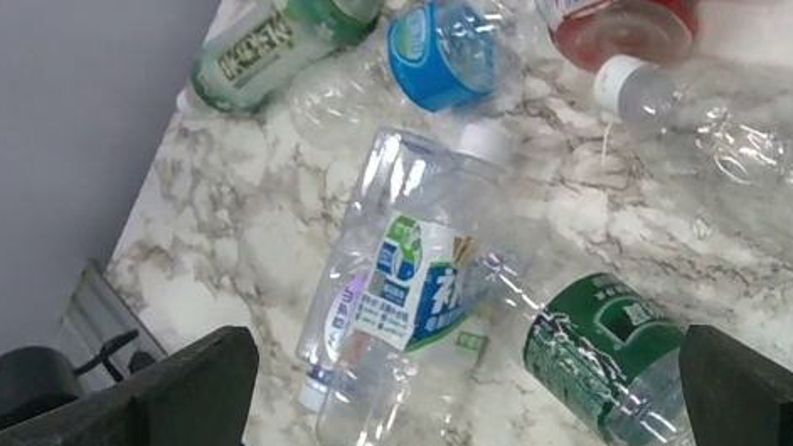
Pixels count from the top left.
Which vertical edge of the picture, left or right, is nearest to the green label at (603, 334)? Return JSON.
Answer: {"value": "right"}
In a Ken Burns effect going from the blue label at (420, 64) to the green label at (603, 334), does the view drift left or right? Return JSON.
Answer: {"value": "right"}
